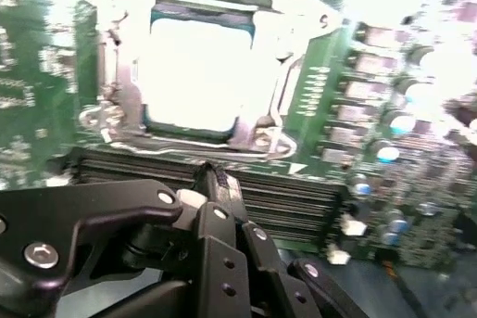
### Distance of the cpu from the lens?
Approximately 153mm

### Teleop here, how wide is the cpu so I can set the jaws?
Approximately 46mm

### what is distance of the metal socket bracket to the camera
Approximately 169mm

